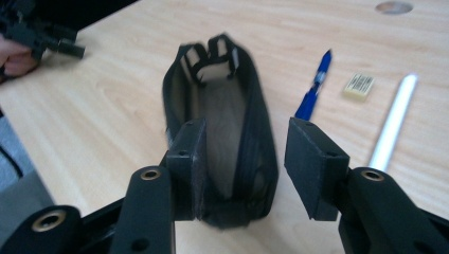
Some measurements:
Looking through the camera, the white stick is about 8 inches away.
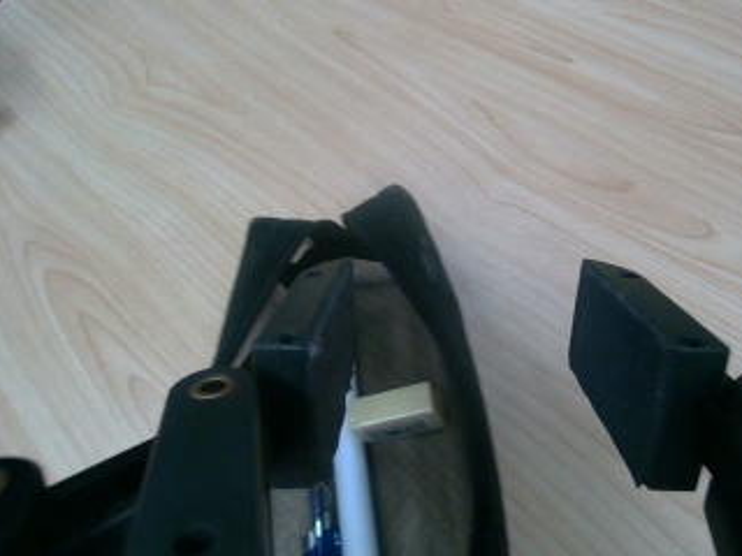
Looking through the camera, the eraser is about 7 inches away.
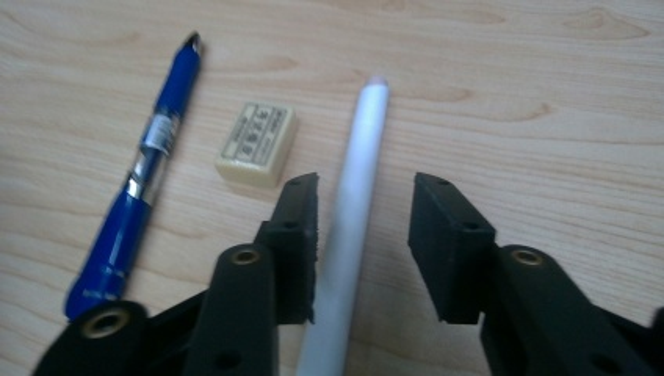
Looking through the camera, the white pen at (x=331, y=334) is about 4 inches away.
